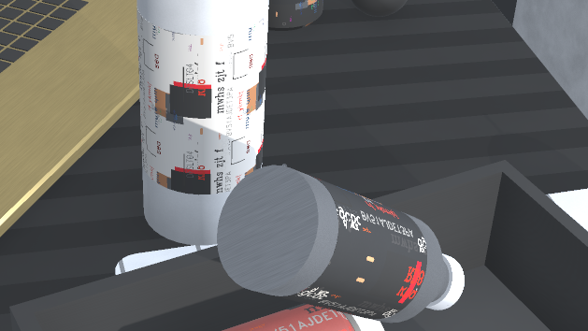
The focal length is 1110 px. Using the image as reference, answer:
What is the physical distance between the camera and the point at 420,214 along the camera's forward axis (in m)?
0.64

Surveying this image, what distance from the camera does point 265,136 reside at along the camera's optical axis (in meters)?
0.81

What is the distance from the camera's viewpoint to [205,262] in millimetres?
576

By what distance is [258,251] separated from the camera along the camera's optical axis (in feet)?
1.58

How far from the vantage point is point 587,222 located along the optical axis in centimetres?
74.2

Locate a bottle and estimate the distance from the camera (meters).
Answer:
(332, 249), 0.474 meters

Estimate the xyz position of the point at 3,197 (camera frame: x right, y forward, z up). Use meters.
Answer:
(-0.185, 0.714, -0.021)

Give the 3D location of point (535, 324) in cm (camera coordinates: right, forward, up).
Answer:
(14.2, 65.4, -9.4)

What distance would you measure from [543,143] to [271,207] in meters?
0.39

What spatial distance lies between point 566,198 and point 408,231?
26.9cm

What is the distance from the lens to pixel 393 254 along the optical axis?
51.1cm

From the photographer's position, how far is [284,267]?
0.47 m

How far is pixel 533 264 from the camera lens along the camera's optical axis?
64.9 cm
